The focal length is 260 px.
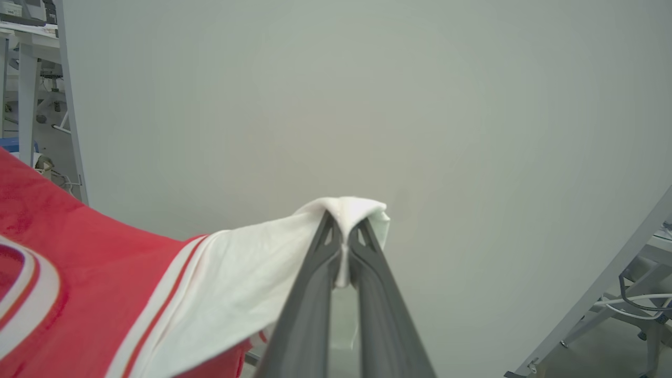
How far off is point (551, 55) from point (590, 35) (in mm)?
48

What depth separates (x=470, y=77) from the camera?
366 millimetres

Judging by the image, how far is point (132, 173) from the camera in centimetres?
61.5

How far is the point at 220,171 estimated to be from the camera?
0.54 m

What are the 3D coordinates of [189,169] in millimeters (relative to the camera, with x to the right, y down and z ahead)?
(-322, -40, 565)

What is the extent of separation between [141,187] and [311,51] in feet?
1.75

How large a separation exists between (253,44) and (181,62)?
6.25 inches

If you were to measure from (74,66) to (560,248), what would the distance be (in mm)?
1038

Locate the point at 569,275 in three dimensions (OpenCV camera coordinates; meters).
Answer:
(0.406, 0.152, 0.430)

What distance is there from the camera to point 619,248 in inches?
15.23

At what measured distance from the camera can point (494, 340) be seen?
1.741 ft

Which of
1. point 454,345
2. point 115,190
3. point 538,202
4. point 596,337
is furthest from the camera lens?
point 596,337

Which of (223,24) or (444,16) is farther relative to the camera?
(223,24)

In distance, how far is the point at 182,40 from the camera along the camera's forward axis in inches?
18.20

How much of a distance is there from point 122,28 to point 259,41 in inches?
11.99

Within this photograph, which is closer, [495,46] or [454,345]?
[495,46]

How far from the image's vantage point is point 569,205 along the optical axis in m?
0.39

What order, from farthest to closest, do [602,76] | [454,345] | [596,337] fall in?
[596,337] → [454,345] → [602,76]

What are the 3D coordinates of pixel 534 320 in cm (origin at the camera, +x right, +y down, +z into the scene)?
(39.0, 25.8, 48.7)

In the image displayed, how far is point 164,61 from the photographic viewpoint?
1.597ft

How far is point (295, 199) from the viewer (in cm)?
52.1

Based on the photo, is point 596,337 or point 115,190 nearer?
point 115,190

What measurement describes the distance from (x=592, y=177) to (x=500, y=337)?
36.6 centimetres
